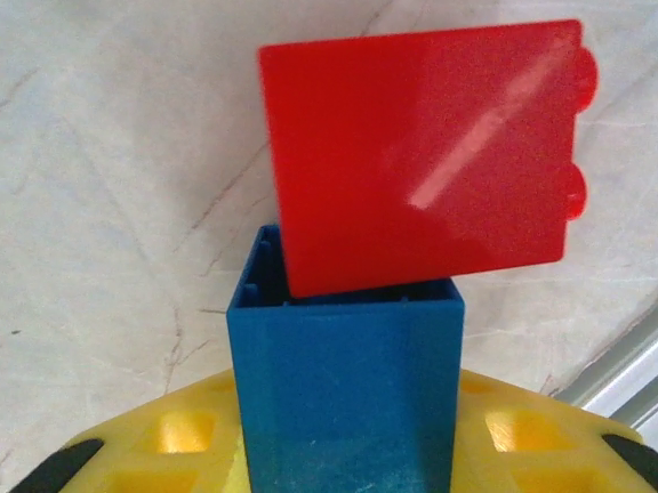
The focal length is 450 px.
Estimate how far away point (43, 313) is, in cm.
8.9
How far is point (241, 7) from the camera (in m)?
0.075
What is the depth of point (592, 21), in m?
0.082
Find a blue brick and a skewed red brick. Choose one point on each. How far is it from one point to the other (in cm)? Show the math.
Blue brick: pixel (347, 390), depth: about 6.6 cm
Skewed red brick: pixel (427, 156), depth: about 5.6 cm
Gap in the image plane: about 3.4 cm
Depth gap = 6.6 - 5.6 = 1.0 cm
Distance = sqrt(gap in the image plane^2 + depth gap^2) = sqrt(3.4^2 + 1.0^2) = 3.5 cm
